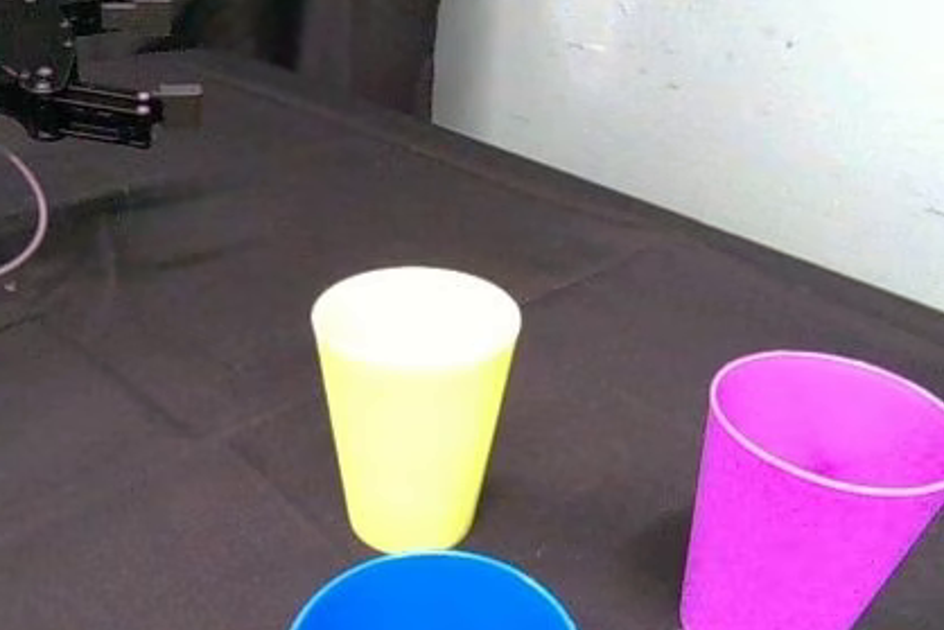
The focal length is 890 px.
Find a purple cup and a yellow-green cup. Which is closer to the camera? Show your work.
Purple cup: at (834, 457), depth ≈ 26.5 cm
Yellow-green cup: at (414, 342), depth ≈ 29.5 cm
Comparison: 26.5 < 29.5
Closer to the camera: purple cup
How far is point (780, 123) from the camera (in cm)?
73.8
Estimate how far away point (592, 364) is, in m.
0.405
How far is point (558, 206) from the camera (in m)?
0.551
